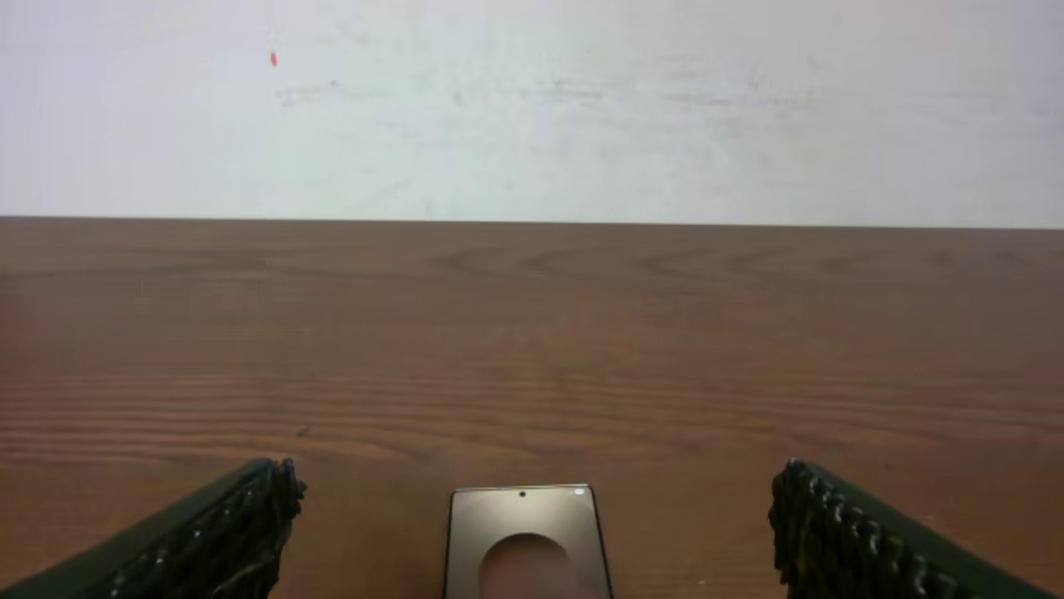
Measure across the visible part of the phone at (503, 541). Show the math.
Real size ≈ 7.6 cm
Edge pixels: (448, 541), (600, 541)
Size in the image = 600 - 448 = 152 px
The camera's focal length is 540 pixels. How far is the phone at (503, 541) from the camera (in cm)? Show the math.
Distance from the camera = focal length × real size / size in the image = 540 × 7.6 / 152 = 27.0 cm
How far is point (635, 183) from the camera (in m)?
0.61
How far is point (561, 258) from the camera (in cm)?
53.0
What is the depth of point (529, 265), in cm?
51.4
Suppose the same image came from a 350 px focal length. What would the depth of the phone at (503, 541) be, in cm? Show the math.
Distance from the camera = focal length × real size / size in the image = 350 × 7.6 / 152 = 17.5 cm
